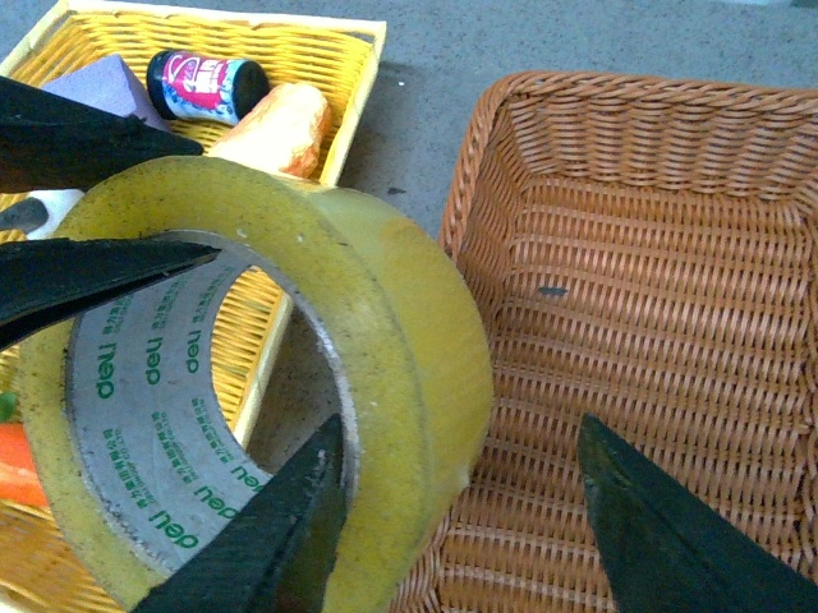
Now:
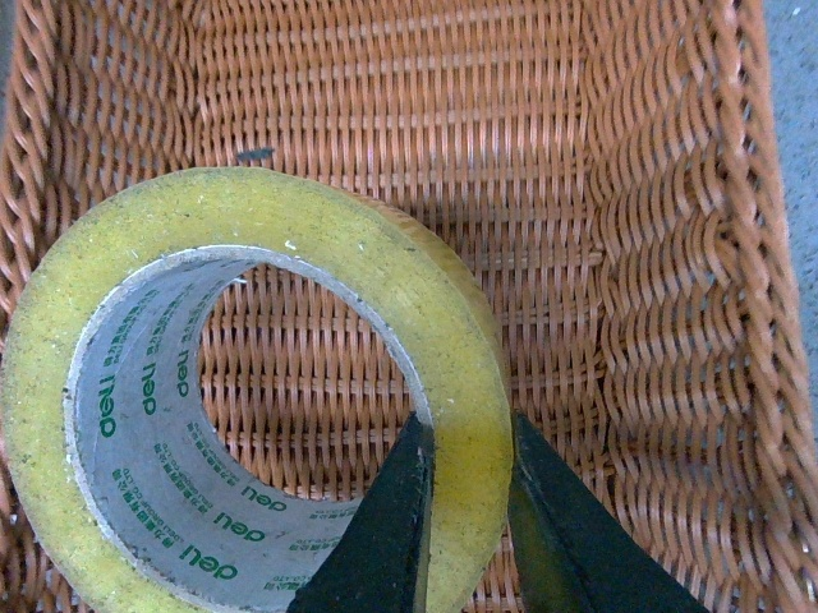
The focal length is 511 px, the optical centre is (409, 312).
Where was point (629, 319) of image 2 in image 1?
out of view
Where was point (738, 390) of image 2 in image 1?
out of view
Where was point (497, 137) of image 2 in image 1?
[736, 322]
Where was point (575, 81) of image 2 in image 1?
[801, 295]
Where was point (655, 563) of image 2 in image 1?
on the gripper
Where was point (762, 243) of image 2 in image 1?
out of view
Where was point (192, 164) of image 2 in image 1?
[504, 285]
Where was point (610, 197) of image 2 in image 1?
out of view
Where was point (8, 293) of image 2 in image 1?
hidden
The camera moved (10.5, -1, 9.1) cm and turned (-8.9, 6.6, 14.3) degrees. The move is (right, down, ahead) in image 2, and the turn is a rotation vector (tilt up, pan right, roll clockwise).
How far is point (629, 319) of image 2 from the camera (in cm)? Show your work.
Same point in image 1: out of view, so can't triangulate
Estimated depth ≈ 17.9 cm
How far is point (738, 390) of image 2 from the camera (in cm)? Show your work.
Same point in image 1: out of view, so can't triangulate
Estimated depth ≈ 14.3 cm
